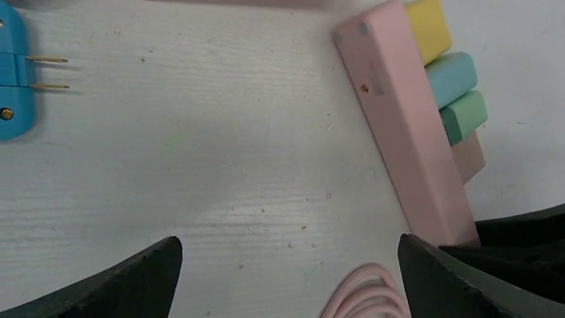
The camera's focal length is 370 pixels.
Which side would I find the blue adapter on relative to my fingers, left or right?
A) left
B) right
A) left
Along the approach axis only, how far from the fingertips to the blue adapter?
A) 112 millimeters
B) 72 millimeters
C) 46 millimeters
B) 72 millimeters
